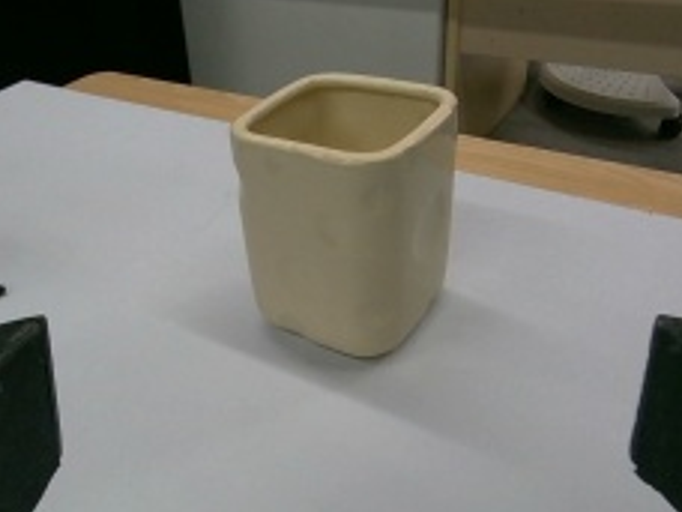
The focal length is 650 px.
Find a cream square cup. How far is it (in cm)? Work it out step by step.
Position in the image: (342, 115)
Endpoints: (332, 344), (347, 75)
Apparent span = sqrt((347 - 332)^2 + (344 - 75)^2) = 269 px
Actual span ≈ 12.8 cm
Distance = focal length * actual span / apparent span = 650 * 12.8 / 269 = 30.9 cm
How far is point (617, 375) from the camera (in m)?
0.289
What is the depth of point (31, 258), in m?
0.407
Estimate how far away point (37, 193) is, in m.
0.476
